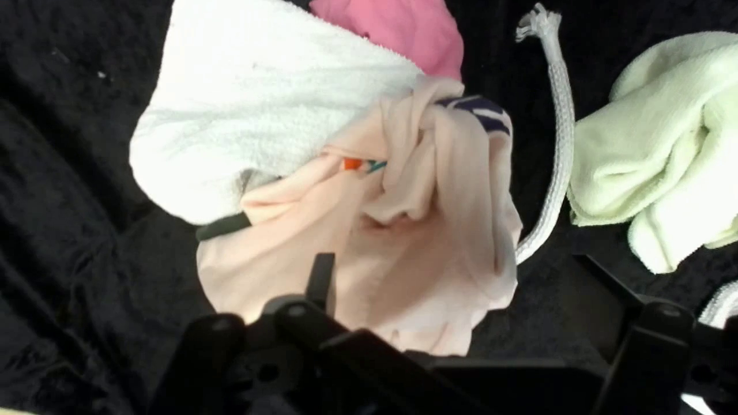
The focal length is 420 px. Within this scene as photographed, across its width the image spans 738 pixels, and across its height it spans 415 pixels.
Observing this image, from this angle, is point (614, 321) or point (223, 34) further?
point (223, 34)

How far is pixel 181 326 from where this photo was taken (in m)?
0.376

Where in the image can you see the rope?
(565, 127)

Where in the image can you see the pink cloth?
(403, 35)

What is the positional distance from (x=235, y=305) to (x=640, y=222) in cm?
30.8

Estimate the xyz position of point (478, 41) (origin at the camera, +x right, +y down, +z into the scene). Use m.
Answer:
(0.081, -0.126, 0.316)

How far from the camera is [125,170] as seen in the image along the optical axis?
335 mm

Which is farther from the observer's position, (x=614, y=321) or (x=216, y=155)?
(x=216, y=155)

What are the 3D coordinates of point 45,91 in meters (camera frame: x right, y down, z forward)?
(-0.243, -0.089, 0.317)

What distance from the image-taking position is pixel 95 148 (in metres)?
0.330

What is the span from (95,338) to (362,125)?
31.7 cm

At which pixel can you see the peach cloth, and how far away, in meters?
[277, 254], 0.258 meters

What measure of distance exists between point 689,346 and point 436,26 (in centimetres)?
24.3

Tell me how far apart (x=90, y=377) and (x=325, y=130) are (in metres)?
0.320

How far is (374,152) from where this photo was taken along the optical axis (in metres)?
0.242

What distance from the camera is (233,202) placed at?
259mm

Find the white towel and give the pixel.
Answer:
(253,98)

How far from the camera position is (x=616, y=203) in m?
0.307

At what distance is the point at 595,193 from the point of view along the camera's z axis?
0.306m

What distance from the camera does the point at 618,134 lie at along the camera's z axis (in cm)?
29.4

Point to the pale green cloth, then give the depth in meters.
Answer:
(651, 144), 0.281 meters

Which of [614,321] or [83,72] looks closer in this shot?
[614,321]
